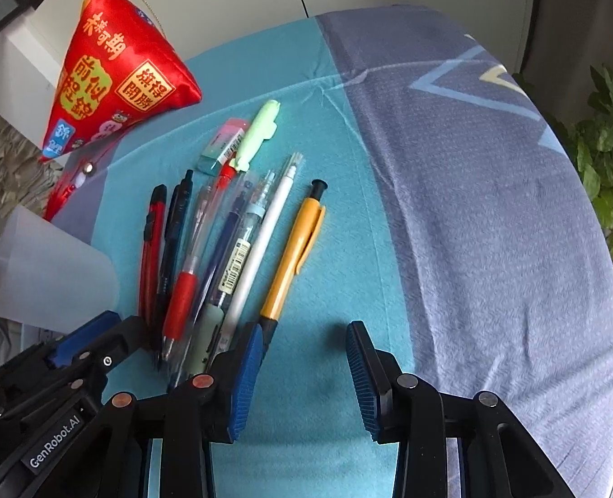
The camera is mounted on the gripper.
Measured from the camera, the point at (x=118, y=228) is 7.8 inches away.
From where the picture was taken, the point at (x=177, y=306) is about 5.3 inches away.
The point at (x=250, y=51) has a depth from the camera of 10.0 inches.
